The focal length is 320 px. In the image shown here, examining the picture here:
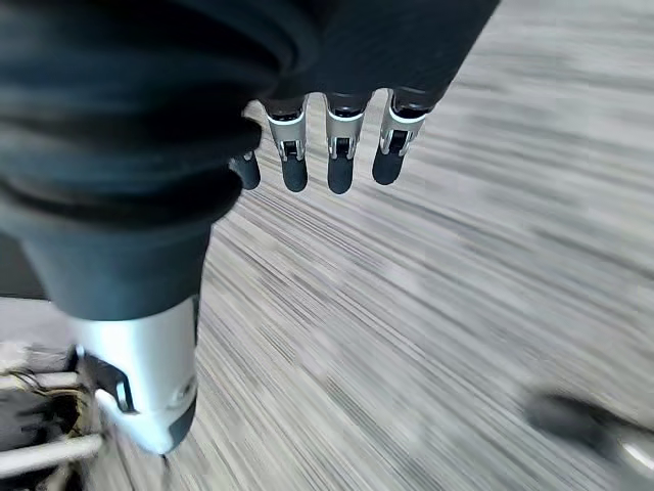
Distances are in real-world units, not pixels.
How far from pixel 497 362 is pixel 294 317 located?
444mm

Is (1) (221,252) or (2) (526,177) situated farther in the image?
(1) (221,252)

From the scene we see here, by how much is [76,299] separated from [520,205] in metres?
0.643

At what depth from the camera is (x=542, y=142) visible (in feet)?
1.814

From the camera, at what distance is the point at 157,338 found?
7.5 cm

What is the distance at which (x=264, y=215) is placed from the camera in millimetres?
951

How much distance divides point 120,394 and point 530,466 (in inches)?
24.06

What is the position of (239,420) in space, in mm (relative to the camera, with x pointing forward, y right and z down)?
(843, -191, 421)

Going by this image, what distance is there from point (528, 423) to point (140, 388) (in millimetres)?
594

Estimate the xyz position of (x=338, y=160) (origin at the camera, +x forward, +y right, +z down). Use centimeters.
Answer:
(16.1, 1.3, -5.1)

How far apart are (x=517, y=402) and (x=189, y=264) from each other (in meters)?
0.594

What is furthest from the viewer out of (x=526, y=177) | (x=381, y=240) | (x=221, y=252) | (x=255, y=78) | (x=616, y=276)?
(x=221, y=252)

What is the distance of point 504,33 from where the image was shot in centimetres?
62.7

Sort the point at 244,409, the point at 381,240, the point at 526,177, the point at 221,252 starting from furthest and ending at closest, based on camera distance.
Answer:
the point at 221,252
the point at 244,409
the point at 381,240
the point at 526,177

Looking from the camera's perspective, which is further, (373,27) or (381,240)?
(381,240)

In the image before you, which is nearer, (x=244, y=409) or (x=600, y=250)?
(x=600, y=250)

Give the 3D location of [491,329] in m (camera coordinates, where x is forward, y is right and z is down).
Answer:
(0.541, 0.301, 0.117)

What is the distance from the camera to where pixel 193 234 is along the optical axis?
0.067m

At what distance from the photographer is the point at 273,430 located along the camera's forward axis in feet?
2.526

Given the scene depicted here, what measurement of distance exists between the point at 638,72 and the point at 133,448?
160.2 centimetres

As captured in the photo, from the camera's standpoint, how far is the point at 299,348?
0.774 meters

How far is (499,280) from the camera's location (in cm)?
54.9

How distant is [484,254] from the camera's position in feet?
1.869
